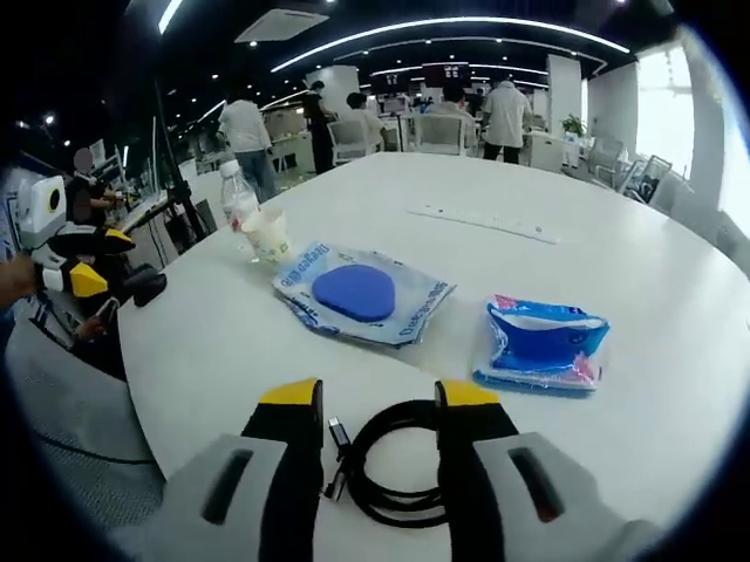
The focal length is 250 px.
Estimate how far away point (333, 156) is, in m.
2.702
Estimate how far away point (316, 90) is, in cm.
269.6
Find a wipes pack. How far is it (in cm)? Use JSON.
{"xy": [420, 293], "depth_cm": 27.3}
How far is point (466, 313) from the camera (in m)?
0.256
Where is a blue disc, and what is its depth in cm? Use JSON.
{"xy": [358, 292], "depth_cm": 28.3}
